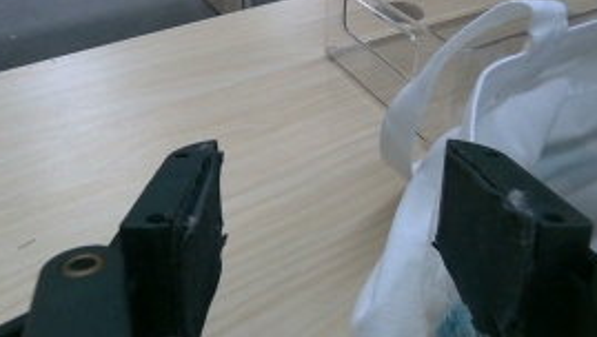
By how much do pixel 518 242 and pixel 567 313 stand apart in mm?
13

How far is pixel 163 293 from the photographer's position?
7.4 centimetres

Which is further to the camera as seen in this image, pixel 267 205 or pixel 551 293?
pixel 267 205

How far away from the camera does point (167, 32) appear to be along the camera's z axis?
0.435 metres

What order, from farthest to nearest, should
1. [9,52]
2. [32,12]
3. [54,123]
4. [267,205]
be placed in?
[32,12] > [9,52] > [54,123] > [267,205]

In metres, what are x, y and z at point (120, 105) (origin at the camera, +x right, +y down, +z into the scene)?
(-0.131, -0.047, 0.352)

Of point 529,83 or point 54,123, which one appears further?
point 54,123

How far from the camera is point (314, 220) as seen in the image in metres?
0.273

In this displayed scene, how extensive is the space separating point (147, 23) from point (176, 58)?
1.508 m

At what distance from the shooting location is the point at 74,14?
1.813 m

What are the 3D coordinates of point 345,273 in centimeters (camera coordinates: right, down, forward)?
(2.3, 5.3, 24.7)

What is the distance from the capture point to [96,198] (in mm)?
284

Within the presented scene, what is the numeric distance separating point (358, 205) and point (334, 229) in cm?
2.4

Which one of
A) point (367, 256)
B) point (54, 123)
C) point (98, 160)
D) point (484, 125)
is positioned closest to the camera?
point (484, 125)

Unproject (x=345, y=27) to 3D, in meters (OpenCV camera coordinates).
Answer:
(0.036, -0.110, 0.372)

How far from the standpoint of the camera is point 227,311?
0.232m

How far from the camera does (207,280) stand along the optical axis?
0.289ft

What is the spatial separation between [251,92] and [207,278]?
0.289 metres

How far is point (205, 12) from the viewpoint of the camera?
1840mm

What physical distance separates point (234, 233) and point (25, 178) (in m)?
0.139

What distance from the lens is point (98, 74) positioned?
0.382 metres

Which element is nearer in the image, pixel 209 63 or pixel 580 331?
pixel 580 331

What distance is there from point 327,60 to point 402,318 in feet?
0.886
